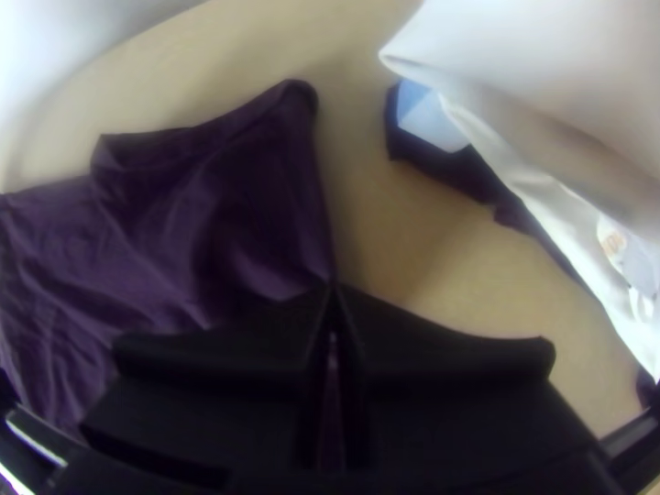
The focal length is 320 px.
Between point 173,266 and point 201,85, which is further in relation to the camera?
point 201,85

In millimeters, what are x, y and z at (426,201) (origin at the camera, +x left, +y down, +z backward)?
(-52, -24, -162)

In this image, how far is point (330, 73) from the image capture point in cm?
18.3

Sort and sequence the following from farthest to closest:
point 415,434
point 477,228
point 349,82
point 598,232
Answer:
point 349,82, point 477,228, point 598,232, point 415,434

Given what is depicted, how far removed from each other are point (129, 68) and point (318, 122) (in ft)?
0.737

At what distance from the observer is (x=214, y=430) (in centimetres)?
3.6

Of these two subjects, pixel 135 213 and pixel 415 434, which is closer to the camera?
pixel 415 434

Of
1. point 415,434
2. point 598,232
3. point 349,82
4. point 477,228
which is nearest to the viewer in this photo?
point 415,434

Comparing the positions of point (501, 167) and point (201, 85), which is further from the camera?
point (201, 85)

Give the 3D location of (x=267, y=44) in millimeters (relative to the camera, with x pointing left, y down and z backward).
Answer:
(49, -151, -197)

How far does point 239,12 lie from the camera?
0.689 ft

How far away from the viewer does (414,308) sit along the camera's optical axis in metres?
0.158

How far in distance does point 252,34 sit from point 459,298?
0.239m

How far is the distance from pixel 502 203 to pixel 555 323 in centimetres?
7.7

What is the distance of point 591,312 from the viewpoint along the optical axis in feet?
0.444

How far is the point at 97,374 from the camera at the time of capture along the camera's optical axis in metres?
0.165

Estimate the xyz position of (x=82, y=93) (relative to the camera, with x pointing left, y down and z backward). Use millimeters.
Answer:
(287, -165, -244)

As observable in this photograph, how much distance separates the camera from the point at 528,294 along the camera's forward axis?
0.146m

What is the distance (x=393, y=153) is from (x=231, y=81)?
0.132 metres

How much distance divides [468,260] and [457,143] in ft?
0.200

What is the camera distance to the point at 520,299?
146mm

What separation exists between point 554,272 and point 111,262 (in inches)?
11.28

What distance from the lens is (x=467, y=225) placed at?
157 mm
